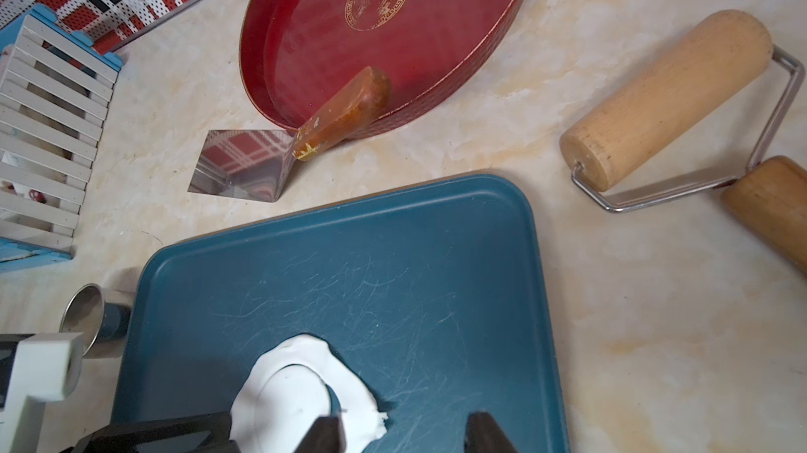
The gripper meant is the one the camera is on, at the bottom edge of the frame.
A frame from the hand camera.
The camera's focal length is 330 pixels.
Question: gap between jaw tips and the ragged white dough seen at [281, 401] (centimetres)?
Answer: Approximately 17.4 centimeters.

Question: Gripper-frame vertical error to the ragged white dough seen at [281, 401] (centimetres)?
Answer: Down 10.9 centimeters.

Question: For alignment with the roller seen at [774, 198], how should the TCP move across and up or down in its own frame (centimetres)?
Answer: Right 16.6 centimeters, up 4.1 centimeters.

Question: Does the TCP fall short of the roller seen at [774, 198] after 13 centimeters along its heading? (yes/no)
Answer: No.

